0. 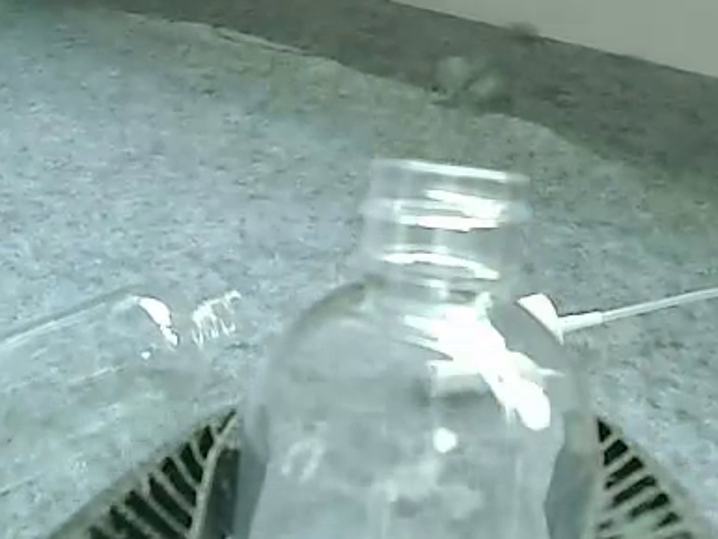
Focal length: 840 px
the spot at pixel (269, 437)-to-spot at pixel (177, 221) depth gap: 9in
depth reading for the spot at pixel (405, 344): 4in
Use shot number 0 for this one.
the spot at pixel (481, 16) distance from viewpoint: 20in
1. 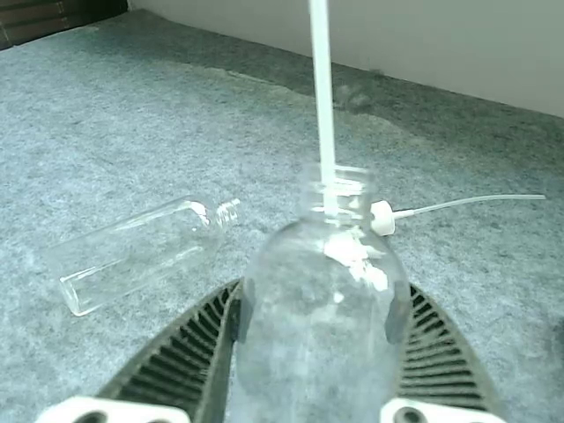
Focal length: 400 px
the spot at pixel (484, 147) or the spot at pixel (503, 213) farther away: the spot at pixel (484, 147)
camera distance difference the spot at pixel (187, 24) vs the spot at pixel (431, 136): 10in
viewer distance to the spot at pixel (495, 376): 8in
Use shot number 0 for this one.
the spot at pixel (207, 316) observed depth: 12in
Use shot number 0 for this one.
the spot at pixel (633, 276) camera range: 12in
